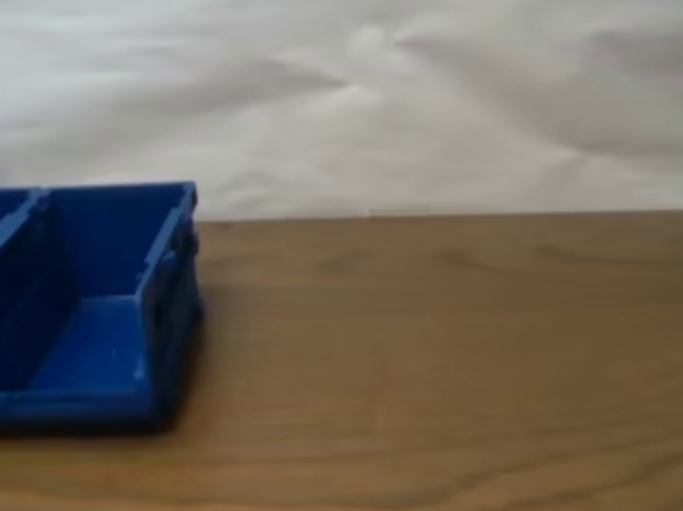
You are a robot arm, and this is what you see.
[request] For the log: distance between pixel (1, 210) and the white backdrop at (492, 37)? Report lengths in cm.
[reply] Approximately 35.9 cm.
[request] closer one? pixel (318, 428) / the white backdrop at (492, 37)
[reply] Pixel (318, 428).
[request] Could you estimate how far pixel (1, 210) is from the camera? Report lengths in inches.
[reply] Approximately 18.6 in.
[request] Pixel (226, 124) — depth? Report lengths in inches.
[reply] Approximately 22.7 in.
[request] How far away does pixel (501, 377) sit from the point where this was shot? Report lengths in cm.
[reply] Approximately 41.4 cm.
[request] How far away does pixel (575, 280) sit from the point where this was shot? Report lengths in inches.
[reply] Approximately 20.2 in.
